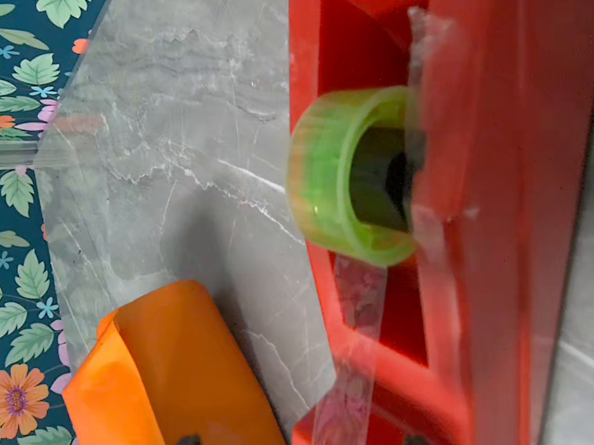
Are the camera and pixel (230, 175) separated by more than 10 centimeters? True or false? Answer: True.
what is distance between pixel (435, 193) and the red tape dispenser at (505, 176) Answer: 1.7 centimeters.
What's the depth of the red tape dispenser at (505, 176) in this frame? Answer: 9.0 centimeters.
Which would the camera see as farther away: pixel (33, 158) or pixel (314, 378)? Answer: Pixel (33, 158).
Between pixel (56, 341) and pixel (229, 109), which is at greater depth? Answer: Pixel (56, 341).
